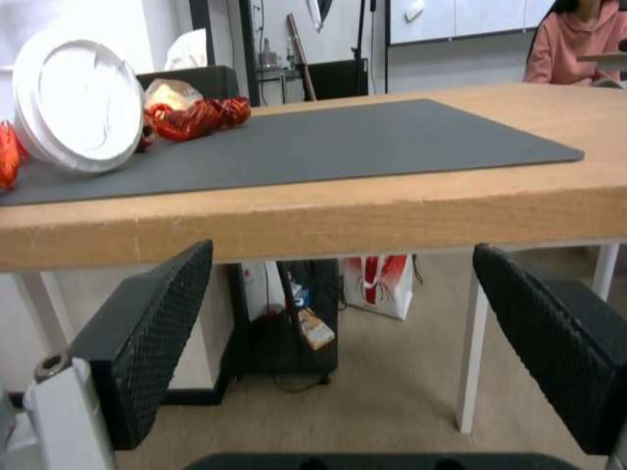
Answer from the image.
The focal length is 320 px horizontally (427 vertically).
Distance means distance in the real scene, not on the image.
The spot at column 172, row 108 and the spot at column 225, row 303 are 30.6 inches apart.
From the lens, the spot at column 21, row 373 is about 44.1 inches away.
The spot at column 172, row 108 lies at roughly 19.7 inches from the camera.
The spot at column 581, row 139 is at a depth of 8.1 inches.
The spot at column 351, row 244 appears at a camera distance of 6.1 inches.
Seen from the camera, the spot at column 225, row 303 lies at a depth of 46.9 inches.
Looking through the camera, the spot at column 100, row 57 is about 9.7 inches away.
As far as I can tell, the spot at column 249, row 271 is 45.7 inches from the camera.
